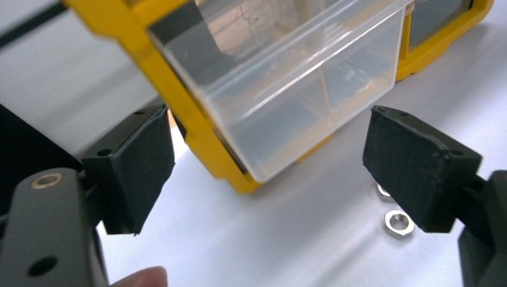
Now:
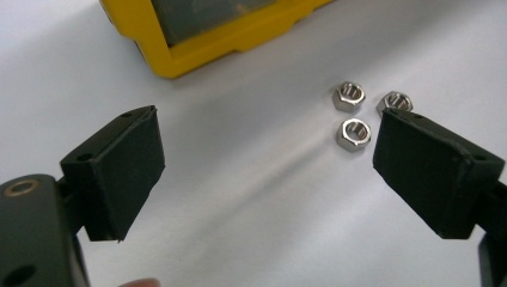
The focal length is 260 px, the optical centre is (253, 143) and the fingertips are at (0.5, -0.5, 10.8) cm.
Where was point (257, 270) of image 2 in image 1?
out of view
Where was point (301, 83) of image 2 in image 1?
[347, 180]
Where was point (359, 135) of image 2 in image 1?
[404, 223]
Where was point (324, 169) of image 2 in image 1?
[378, 258]
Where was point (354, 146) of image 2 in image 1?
[401, 236]
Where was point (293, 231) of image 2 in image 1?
out of view
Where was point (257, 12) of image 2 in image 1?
[305, 131]
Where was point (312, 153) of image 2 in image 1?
[365, 243]
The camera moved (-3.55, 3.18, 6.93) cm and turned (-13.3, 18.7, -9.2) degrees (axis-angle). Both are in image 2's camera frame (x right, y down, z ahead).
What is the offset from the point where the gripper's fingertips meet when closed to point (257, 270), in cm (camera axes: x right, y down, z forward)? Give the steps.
In image 1: out of view, so can't triangulate
Depth ~ 15.3 cm
Right of the camera = (x - centre x) * depth / focal length = (257 - 253) * 15.3 / 260 = 0.2 cm
Down from the camera = (y - centre y) * depth / focal length = (270 - 143) * 15.3 / 260 = 7.5 cm
Offset = (right, down, depth) - fingertips = (0.2, 7.5, 15.3) - (0.5, -0.5, 10.8) = (-0.3, 8.0, 4.5) cm
Between the fingers? no
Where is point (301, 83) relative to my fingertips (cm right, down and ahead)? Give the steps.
In image 1: (347, 180)
Lens distortion: small
With the camera's turn undone = (347, 180) rotated by (13.3, -18.7, 9.2) degrees = (256, 126)
Shift in x = 256 - 301 = -45 px
Pixels from centre = 256 - 253 = 3 px
Depth = (focal length * move right - pixels from centre * move ahead) / shift = (260 * (-3.55) - 3 * 6.93) / (-45) = (-923 - 20.79) / (-45) = -943.79 / (-45) = 21.0 cm
Right of the camera = (x - centre x) * depth / focal length = (301 - 253) * 21.0 / 260 = 3.9 cm
Down from the camera = (y - centre y) * depth / focal length = (83 - 143) * 21.0 / 260 = -4.8 cm
Offset = (right, down, depth) - fingertips = (3.9, -4.8, 21.0) - (0.5, -0.5, 10.8) = (3.4, -4.3, 10.2) cm
Between the fingers? no
